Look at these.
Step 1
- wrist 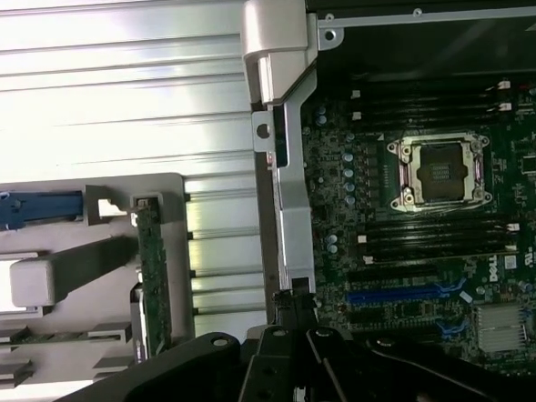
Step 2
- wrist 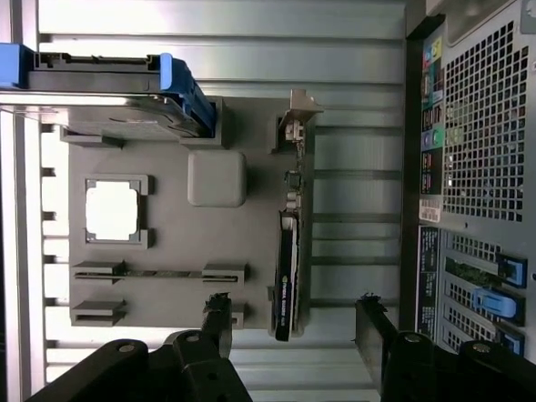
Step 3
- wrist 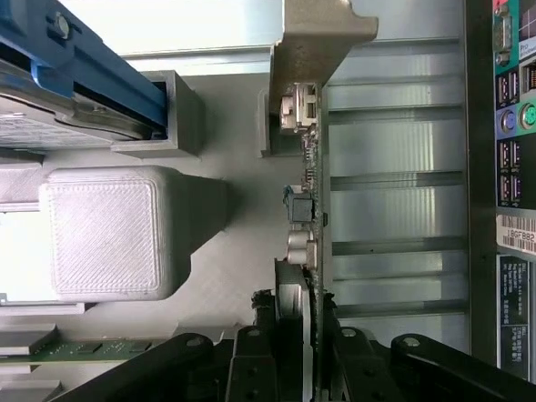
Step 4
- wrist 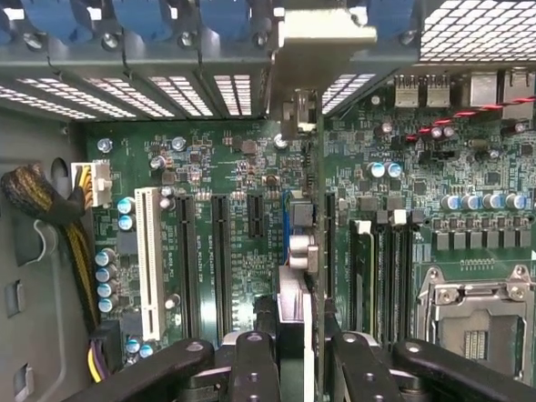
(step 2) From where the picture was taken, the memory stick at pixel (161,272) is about 31 cm away.
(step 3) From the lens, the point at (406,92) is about 21 cm away.
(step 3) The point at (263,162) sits 21 cm from the camera.
